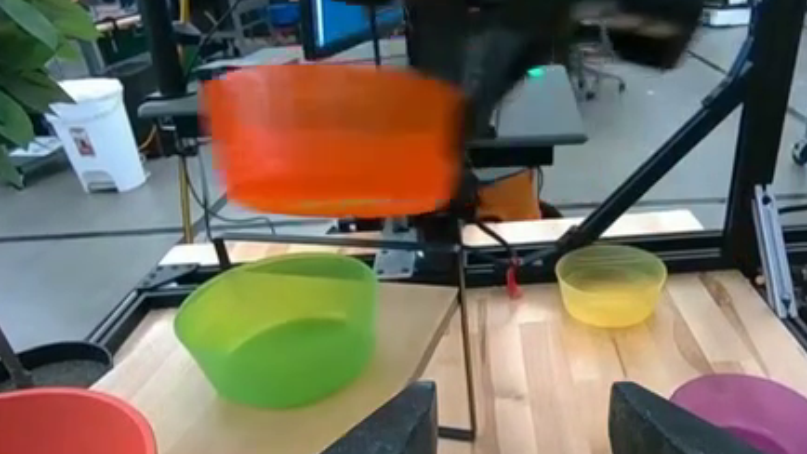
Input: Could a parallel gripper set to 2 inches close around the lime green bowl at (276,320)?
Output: no
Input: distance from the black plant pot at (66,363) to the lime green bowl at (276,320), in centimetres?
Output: Looks like 23.6 centimetres.
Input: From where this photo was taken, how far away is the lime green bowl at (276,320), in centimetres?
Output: Maybe 40.5 centimetres.
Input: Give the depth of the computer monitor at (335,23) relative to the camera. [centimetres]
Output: It's roughly 89.7 centimetres from the lens.
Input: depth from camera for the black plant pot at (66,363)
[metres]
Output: Close to 0.504 metres.
